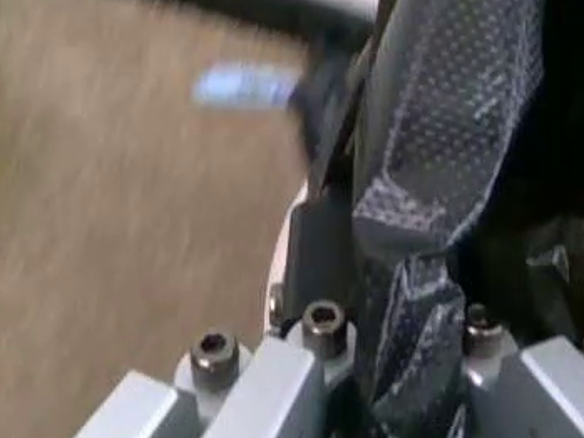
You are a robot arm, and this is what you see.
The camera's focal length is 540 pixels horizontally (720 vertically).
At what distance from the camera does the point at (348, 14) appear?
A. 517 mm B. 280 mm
A. 517 mm
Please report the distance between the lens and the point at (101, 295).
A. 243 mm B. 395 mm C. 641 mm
B. 395 mm
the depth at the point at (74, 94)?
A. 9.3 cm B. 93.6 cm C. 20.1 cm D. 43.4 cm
D. 43.4 cm
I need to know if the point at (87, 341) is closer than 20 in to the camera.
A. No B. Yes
B. Yes
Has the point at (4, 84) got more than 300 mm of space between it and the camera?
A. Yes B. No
A. Yes
